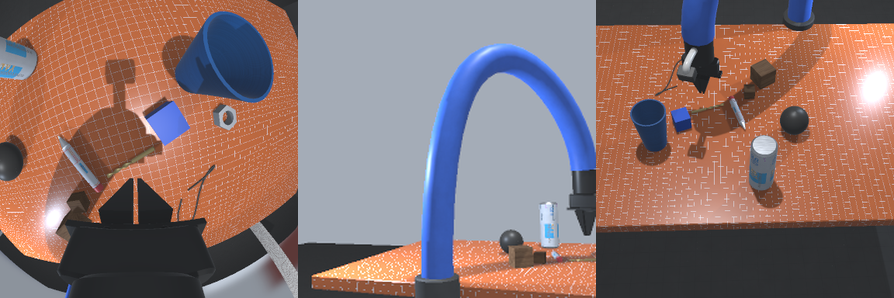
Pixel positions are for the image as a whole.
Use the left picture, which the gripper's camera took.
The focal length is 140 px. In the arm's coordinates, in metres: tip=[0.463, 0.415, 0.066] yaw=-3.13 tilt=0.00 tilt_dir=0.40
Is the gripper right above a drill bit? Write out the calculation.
Drill bit: pixel (133, 161)
Spot straight below the gripper: (135, 162)
Gap right in the picture ≈ -0.003 m
Gap up in the picture ≈ 0.002 m
Picture right, in the arm's axes = (cos(yaw), sin(yaw)) = (cos(-3.13), sin(-3.13)) = (-1.000, -0.012)
Picture up, in the arm's axes = (-sin(yaw), cos(yaw)) = (0.012, -1.000)
Move = gap right × picture right + gap up × picture up = -0.003 × (-1.000, -0.012) + 0.002 × (0.012, -1.000) = (0.003, -0.002) m
Goal = tip + move = (0.463, 0.415) + (0.003, -0.002) = (0.466, 0.413) m
Distance to move = √(0.003² + (-0.002)²) = 0.004 m
Lined up (within 0.02 m)? 0.004 < 0.02, so yes
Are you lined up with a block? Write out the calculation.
Block: pixel (168, 122)
Spot straight below the gripper: (135, 162)
Gap right in the picture ≈ 0.037 m
Gap up in the picture ≈ 0.060 m
Picture right, in the arm's axes = (cos(yaw), sin(yaw)) = (cos(-3.13), sin(-3.13)) = (-1.000, -0.012)
Picture up, in the arm's axes = (-sin(yaw), cos(yaw)) = (0.012, -1.000)
Move = gap right × picture right + gap up × picture up = 0.037 × (-1.000, -0.012) + 0.060 × (0.012, -1.000) = (-0.036, -0.060) m
Goal = tip + move = (0.463, 0.415) + (-0.036, -0.060) = (0.427, 0.355) m
Distance to move = √((-0.036)² + (-0.060)²) = 0.070 m
Lined up (within 0.02 m)? 0.070 ≥ 0.02, so no
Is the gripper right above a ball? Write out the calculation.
Ball: pixel (6, 161)
Spot straight below the gripper: (135, 162)
Gap right in the picture ≈ -0.193 m
Gap up in the picture ≈ 0.017 m
Picture right, in the arm's axes = (cos(yaw), sin(yaw)) = (cos(-3.13), sin(-3.13)) = (-1.000, -0.012)
Picture up, in the arm's axes = (-sin(yaw), cos(yaw)) = (0.012, -1.000)
Move = gap right × picture right + gap up × picture up = -0.193 × (-1.000, -0.012) + 0.017 × (0.012, -1.000) = (0.193, -0.015) m
Goal = tip + move = (0.463, 0.415) + (0.193, -0.015) = (0.656, 0.400) m
Distance to move = √(0.193² + (-0.015)²) = 0.194 m
Lined up (within 0.02 m)? 0.194 ≥ 0.02, so no
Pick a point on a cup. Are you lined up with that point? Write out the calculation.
Cup: pixel (228, 59)
Spot straight below the gripper: (135, 162)
Gap right in the picture ≈ 0.105 m
Gap up in the picture ≈ 0.138 m
Picture right, in the arm's axes = (cos(yaw), sin(yaw)) = (cos(-3.13), sin(-3.13)) = (-1.000, -0.012)
Picture up, in the arm's axes = (-sin(yaw), cos(yaw)) = (0.012, -1.000)
Move = gap right × picture right + gap up × picture up = 0.105 × (-1.000, -0.012) + 0.138 × (0.012, -1.000) = (-0.103, -0.139) m
Goal = tip + move = (0.463, 0.415) + (-0.103, -0.139) = (0.360, 0.276) m
Distance to move = √((-0.103)² + (-0.139)²) = 0.173 m
Lined up (within 0.02 m)? 0.173 ≥ 0.02, so no
